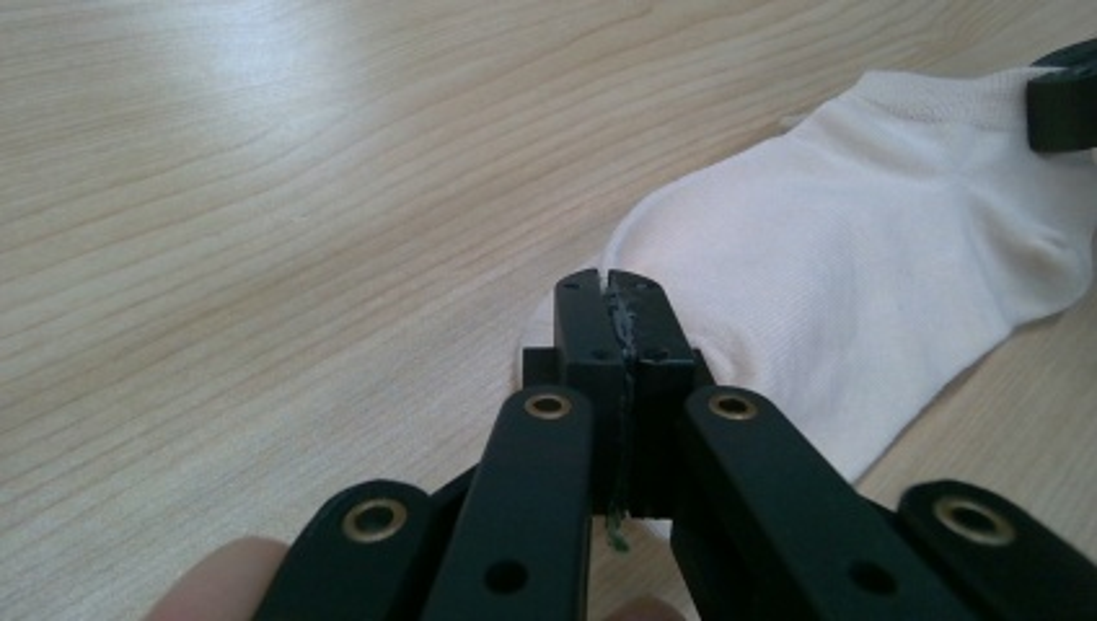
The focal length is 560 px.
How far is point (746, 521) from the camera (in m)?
0.06
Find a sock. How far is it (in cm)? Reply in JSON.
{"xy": [855, 252], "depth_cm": 15.0}
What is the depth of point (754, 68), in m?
0.22
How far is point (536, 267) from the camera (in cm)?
15.4
